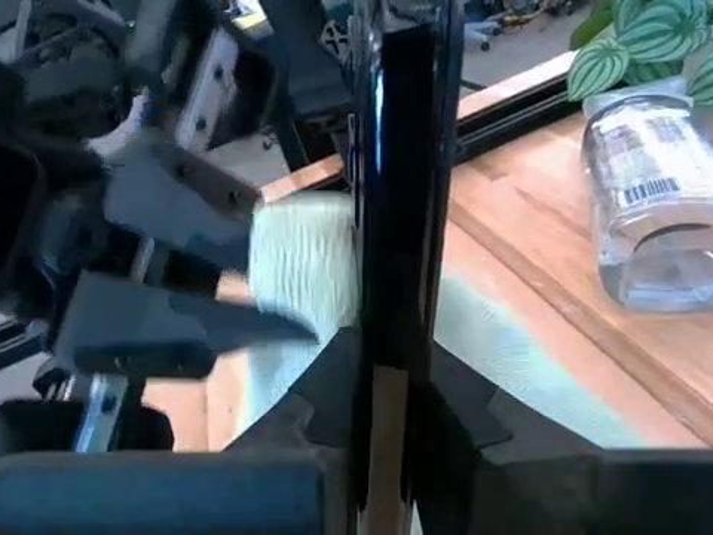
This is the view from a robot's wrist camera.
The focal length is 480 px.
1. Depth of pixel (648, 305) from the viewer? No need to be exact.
12 inches
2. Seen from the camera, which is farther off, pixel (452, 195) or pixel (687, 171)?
Pixel (452, 195)
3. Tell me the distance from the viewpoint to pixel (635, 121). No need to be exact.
14 inches
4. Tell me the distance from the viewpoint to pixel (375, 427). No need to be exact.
3 inches
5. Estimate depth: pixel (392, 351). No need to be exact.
3 inches
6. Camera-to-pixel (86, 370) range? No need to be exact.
6 inches
